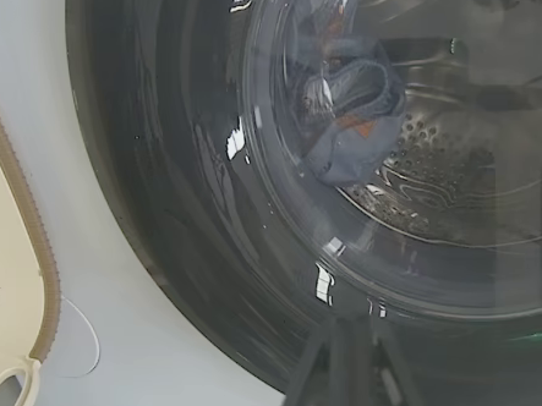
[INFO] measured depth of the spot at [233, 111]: 38.7 centimetres
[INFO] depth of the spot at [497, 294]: 39.4 centimetres
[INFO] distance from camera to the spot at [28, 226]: 47.2 centimetres
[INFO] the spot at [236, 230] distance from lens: 40.3 centimetres
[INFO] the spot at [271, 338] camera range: 42.0 centimetres
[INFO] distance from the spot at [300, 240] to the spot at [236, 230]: 5.1 centimetres
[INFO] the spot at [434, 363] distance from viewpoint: 40.1 centimetres
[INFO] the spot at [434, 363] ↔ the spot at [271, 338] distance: 11.5 centimetres
